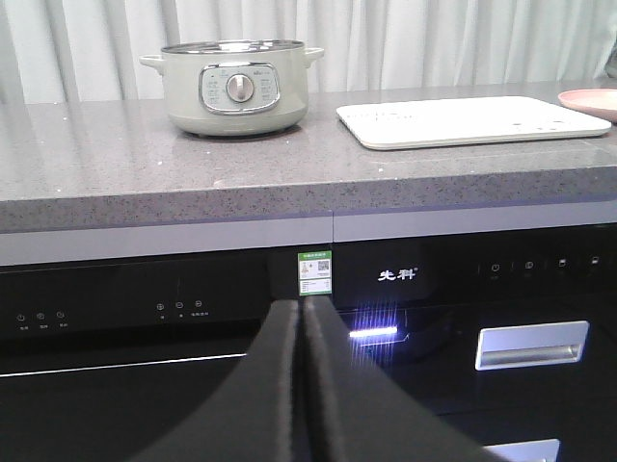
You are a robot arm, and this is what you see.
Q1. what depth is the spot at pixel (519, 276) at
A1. About 63.5 cm.

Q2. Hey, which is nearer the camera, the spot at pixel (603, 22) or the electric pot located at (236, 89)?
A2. The electric pot located at (236, 89).

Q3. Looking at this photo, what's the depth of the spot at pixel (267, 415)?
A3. About 7.0 cm.

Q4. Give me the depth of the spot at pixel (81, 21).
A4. About 105.0 cm.

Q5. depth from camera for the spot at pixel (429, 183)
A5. About 55.8 cm.

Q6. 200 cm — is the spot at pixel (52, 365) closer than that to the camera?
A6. Yes.

